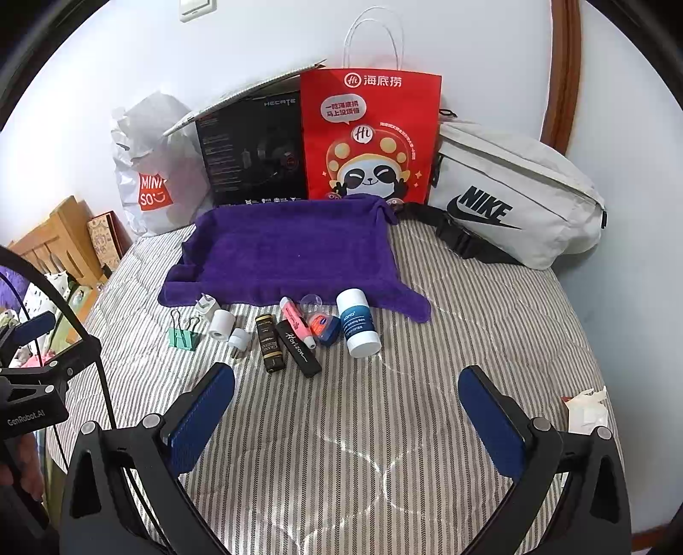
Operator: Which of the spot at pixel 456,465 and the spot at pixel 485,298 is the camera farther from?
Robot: The spot at pixel 485,298
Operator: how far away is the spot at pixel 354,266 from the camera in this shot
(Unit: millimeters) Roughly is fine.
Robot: About 385 millimetres
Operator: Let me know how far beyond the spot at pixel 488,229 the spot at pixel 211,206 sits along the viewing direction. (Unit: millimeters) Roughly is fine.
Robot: About 112 millimetres
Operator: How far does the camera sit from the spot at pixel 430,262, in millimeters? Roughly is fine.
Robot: About 397 millimetres
